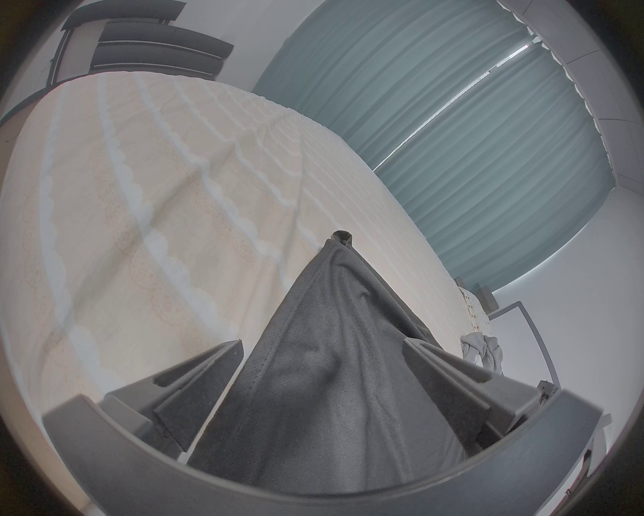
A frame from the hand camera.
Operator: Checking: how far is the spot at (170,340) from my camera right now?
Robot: about 0.075 m
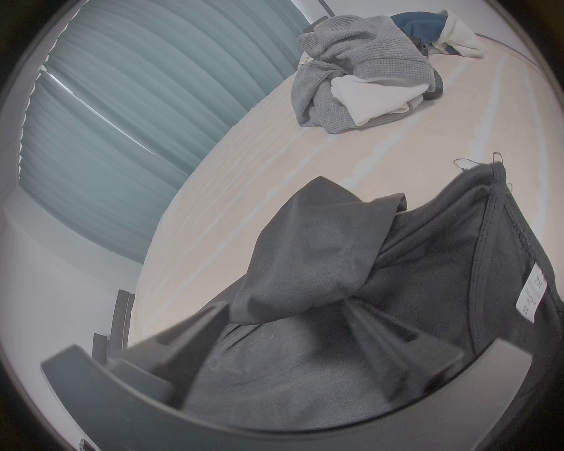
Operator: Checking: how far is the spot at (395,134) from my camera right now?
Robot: about 0.119 m
